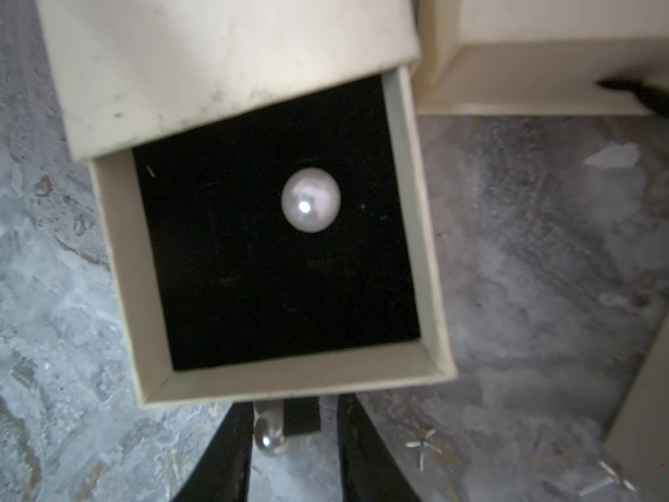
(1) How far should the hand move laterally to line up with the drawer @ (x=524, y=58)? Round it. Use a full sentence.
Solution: I need to move sideways to line up with the drawer @ (x=524, y=58), and the move is 0.04 m to the right.
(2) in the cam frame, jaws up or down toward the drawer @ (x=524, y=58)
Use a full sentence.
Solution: In the wrist camera frame, the gripper points at the drawer @ (x=524, y=58) by going up.
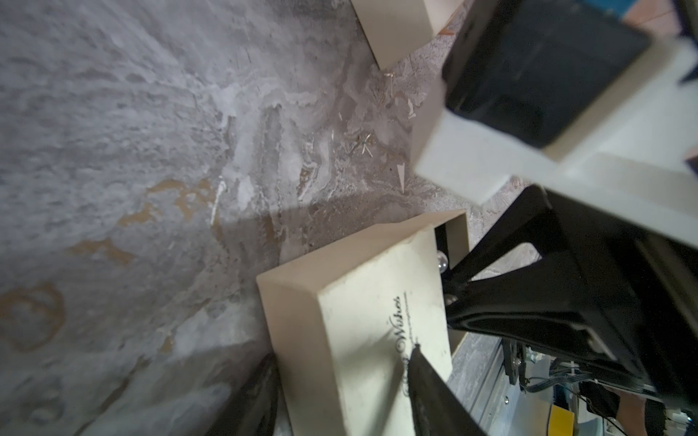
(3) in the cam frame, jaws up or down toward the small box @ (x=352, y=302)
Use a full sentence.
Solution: In the wrist camera frame, the gripper points at the small box @ (x=352, y=302) by going up.
